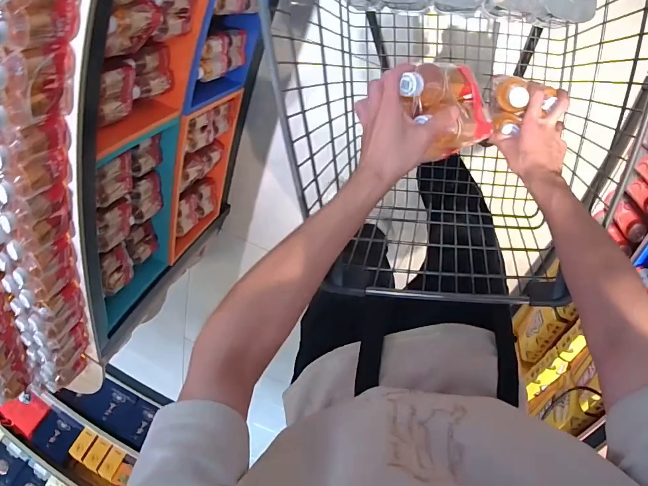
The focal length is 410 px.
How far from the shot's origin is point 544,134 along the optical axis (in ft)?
1.577

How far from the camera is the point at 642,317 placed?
275 mm

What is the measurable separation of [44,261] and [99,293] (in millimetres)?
212

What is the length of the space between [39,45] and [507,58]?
1234 millimetres

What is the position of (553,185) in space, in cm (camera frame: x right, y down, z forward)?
(28.1, -6.5, 44.2)

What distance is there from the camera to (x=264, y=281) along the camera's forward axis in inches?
14.75

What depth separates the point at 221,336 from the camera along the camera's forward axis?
36.0 cm

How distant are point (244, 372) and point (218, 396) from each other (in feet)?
0.111

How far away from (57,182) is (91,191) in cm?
7.5

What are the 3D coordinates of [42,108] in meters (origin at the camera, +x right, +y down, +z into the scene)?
(-0.397, -0.170, 0.447)

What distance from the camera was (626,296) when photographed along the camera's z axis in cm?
29.2

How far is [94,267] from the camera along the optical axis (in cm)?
74.7

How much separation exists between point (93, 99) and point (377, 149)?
437 millimetres

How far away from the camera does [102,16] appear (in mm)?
446

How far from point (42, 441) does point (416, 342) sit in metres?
2.552

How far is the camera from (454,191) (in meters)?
1.153

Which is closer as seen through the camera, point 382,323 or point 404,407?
point 404,407

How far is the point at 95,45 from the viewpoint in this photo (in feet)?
1.534

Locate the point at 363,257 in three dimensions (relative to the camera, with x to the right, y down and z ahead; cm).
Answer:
(9.5, 3.5, 99.3)
